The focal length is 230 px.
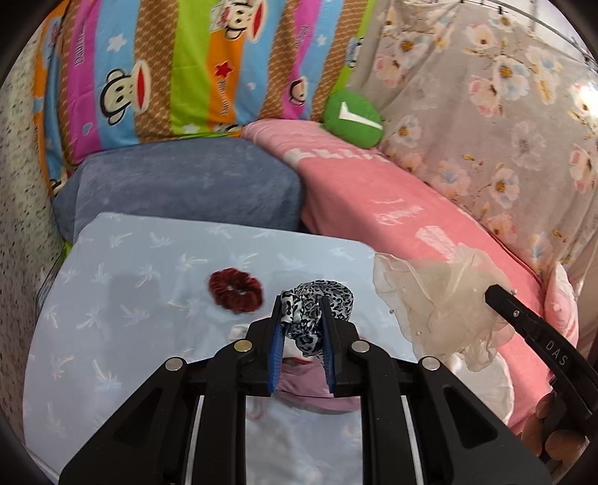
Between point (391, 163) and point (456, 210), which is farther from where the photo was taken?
point (391, 163)

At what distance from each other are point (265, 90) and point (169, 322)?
35.75 inches

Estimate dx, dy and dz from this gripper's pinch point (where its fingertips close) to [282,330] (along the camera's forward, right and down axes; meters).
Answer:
(-0.025, -0.010, 0.007)

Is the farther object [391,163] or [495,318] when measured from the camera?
[391,163]

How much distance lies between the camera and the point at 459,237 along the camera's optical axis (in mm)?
671

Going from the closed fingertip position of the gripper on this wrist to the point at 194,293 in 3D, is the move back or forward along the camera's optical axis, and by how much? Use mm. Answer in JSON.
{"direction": "forward", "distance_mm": 184}

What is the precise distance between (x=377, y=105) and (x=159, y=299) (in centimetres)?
134.5

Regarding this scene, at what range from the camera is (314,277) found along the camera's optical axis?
1.360 feet

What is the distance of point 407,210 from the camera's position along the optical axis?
685 mm

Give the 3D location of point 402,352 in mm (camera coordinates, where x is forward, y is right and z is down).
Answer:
(339, 170, 187)

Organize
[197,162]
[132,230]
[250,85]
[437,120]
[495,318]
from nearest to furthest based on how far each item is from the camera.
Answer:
[495,318], [132,230], [197,162], [250,85], [437,120]

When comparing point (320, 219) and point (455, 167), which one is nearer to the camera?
point (320, 219)

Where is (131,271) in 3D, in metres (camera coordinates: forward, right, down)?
(0.297, -0.284, 0.046)

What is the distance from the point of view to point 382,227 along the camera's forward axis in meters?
0.563

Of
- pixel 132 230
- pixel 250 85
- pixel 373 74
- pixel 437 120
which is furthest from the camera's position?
pixel 373 74

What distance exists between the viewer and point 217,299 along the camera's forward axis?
310mm

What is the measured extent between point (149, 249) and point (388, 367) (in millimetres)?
414

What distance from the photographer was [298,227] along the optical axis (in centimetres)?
86.9

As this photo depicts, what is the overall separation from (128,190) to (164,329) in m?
0.379

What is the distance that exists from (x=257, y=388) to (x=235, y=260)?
0.341 m

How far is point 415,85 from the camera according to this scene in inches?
33.68

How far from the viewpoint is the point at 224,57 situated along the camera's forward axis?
56.7cm

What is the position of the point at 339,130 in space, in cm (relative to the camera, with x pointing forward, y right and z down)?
(110.0, 18.8, -60.0)

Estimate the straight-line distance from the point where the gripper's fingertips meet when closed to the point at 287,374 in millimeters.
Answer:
146

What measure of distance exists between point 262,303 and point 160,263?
187 millimetres

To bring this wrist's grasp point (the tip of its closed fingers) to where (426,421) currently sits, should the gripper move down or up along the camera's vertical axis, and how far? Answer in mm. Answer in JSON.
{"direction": "down", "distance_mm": 19}

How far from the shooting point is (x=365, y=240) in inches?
23.59
